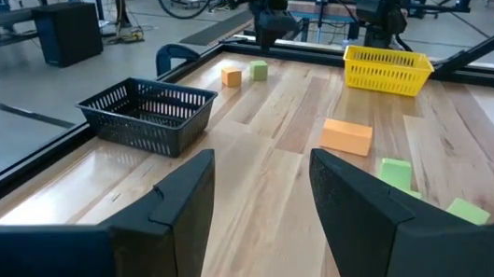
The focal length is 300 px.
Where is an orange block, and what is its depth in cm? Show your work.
Position in the image: (345, 136)
Edges: (343, 150), (349, 123)
Size in pixels = √((349 − 343)² + (150 − 123)²) = 28 px
Real size ≈ 3.7 cm
Depth = focal length × real size / size in pixels = 300 × 3.7 / 28 = 39.6 cm
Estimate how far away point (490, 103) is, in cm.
54.3
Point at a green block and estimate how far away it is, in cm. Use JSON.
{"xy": [259, 67], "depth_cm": 61.1}
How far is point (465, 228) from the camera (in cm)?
4.3
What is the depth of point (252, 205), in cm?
30.9
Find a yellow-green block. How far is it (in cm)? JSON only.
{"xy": [396, 169], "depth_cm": 32.4}
